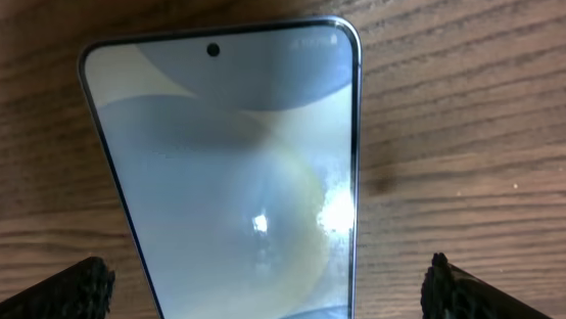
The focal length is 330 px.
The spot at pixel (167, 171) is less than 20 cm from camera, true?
Yes.

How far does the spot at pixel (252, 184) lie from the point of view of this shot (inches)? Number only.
4.0

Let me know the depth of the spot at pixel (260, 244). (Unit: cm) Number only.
11.2

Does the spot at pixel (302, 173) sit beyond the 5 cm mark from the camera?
Yes.

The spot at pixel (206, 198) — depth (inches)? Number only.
4.1

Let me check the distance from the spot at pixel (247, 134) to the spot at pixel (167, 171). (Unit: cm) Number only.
2.8

